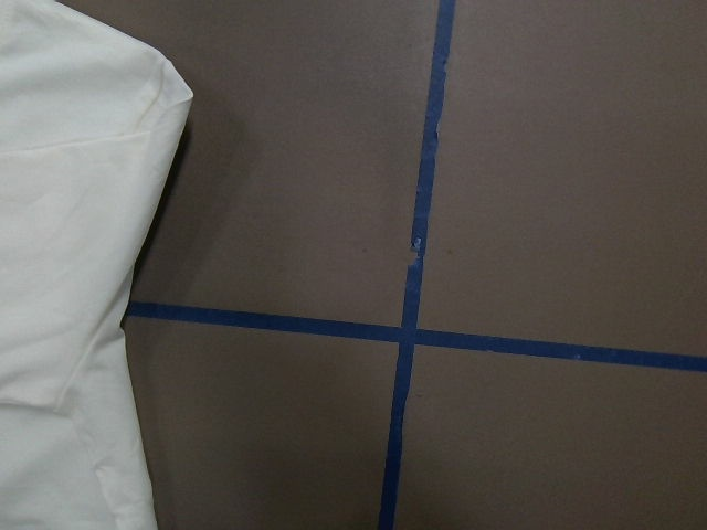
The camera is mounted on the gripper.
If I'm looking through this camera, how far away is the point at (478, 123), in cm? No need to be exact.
33

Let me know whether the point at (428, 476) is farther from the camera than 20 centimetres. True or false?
True.

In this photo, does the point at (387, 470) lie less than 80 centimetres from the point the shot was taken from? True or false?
True.

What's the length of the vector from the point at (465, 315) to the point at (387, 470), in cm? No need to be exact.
11

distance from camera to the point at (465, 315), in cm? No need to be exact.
33

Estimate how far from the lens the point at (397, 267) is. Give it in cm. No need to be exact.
33

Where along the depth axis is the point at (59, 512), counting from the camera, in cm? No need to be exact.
33

